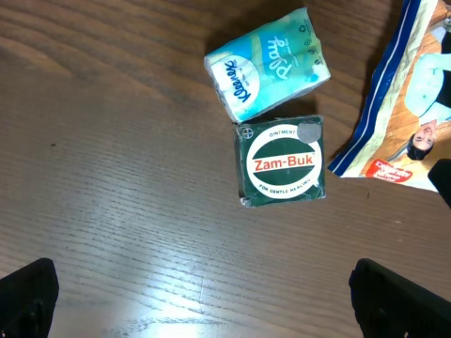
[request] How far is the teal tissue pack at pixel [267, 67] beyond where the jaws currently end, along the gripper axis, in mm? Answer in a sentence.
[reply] The axial distance from the jaws to the teal tissue pack at pixel [267, 67] is 141 millimeters.
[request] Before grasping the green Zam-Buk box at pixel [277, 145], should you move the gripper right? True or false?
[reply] true
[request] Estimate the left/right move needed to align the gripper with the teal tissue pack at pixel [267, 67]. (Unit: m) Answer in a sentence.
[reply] For the fingers to line up with the teal tissue pack at pixel [267, 67], the hand should shift 0.044 meters right.
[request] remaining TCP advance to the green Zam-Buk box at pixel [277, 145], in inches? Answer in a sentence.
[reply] To be level with the green Zam-Buk box at pixel [277, 145], the gripper must still advance 5.4 inches.
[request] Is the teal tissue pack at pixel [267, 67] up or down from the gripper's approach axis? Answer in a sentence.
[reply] To aim directly at the teal tissue pack at pixel [267, 67], the end effector must shift, in its own frame, up.
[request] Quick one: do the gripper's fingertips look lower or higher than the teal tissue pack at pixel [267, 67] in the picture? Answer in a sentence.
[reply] The gripper's fingertips are lower in the picture.
